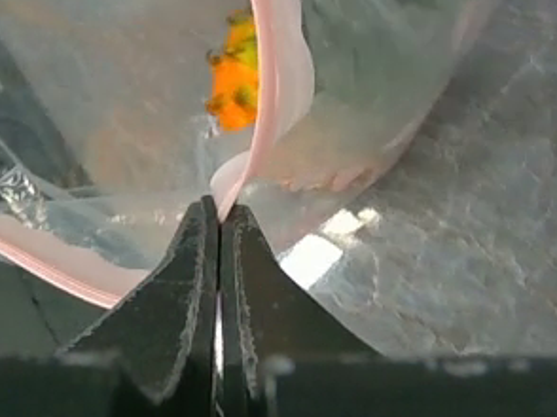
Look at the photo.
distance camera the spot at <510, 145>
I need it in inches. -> Roughly 15.4 inches.
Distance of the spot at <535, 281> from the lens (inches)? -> Depth: 14.9 inches.
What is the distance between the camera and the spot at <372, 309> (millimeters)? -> Somewhere near 409 millimeters.
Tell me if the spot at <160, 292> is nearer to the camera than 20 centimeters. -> Yes.
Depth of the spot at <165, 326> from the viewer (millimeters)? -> Maybe 88 millimeters.
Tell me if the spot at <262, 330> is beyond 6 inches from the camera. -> No.
